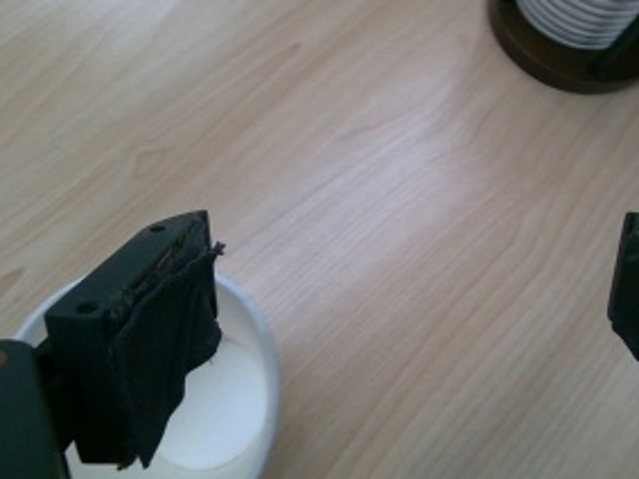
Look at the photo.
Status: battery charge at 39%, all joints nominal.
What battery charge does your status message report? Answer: My battery charge is reported as 39%.
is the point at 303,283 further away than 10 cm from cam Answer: Yes
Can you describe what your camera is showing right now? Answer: I see a light wood-grain surface with a round white container at the lower left, partly hidden by one of my black gripper fingers, and a dark brown round object with a ribbed, pale middle at the top right.
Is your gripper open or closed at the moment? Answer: It's open.
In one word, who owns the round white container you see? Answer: Unknown
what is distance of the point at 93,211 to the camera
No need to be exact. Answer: About 24 cm
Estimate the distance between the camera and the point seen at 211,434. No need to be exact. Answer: About 21 cm
